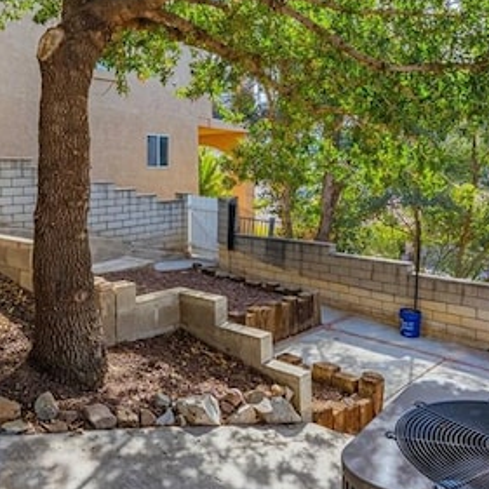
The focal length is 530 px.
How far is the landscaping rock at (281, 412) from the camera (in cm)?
388.3
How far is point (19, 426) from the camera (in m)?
3.117
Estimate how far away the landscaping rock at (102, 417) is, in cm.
335.2
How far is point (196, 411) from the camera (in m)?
3.597
